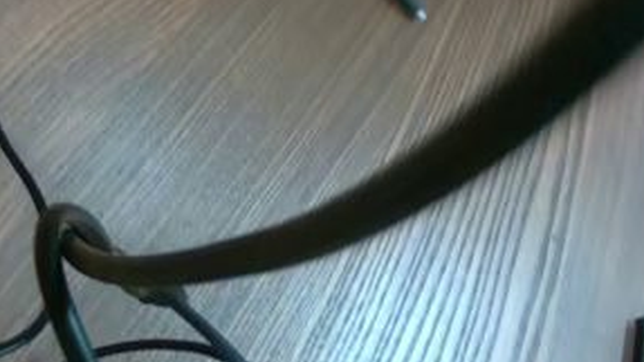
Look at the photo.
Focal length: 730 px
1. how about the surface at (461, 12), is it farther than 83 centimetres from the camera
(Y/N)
N.
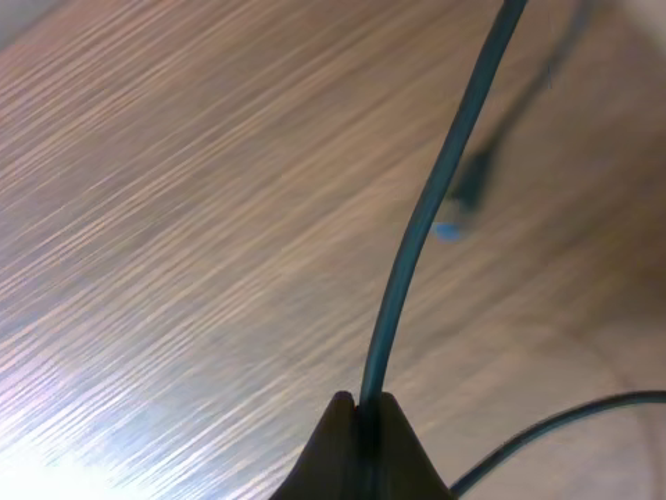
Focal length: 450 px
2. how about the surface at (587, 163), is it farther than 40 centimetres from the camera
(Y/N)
N.
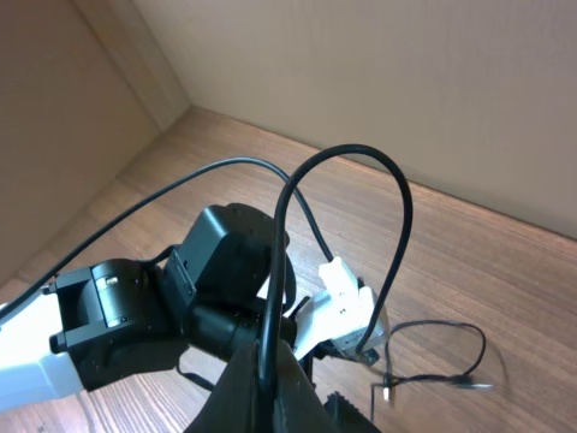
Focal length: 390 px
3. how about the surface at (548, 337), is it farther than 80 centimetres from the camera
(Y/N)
N.
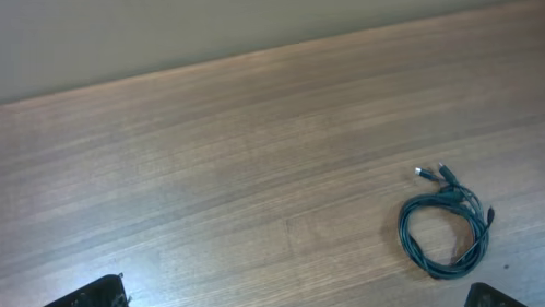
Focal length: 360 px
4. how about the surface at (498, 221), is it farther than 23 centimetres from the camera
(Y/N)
Y.
